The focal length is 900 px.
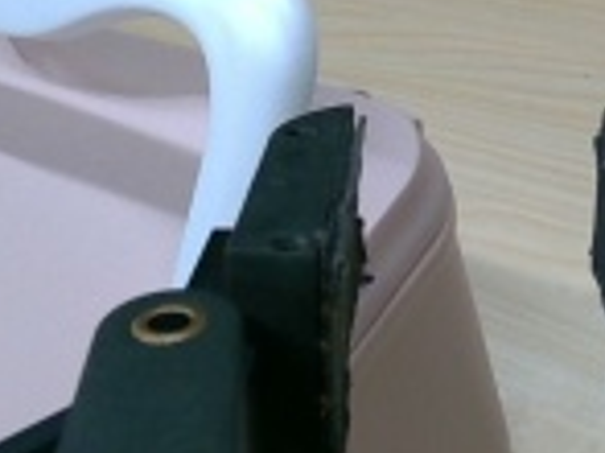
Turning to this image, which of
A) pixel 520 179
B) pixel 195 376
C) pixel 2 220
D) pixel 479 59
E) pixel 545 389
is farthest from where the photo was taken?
pixel 479 59

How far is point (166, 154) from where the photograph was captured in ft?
0.739

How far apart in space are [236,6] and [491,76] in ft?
0.988

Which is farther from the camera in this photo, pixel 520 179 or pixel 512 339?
pixel 520 179

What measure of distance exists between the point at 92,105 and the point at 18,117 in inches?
0.90

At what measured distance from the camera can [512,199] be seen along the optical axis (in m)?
0.384

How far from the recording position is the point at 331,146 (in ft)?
0.307

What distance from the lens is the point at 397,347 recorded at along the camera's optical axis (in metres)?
0.208

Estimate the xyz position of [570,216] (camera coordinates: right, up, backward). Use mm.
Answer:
(113, 4, -368)

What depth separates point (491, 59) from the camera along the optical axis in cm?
45.2

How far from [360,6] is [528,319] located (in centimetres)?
25.2

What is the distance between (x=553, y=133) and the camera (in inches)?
15.86

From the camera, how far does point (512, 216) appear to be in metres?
0.378

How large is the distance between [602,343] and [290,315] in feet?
0.898

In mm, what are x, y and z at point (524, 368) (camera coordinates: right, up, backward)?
(82, -52, -327)

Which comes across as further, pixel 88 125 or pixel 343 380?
pixel 88 125

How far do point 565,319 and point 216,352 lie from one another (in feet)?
0.946

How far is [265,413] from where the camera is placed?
0.260 ft

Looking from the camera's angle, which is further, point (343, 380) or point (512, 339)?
point (512, 339)

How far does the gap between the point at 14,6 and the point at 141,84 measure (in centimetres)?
4.2

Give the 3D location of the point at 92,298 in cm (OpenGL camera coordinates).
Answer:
(-4.5, -1.5, -20.2)

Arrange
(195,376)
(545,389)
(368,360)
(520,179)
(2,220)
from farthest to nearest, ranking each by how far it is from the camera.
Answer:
(520,179) → (545,389) → (2,220) → (368,360) → (195,376)

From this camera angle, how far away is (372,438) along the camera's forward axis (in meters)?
0.213
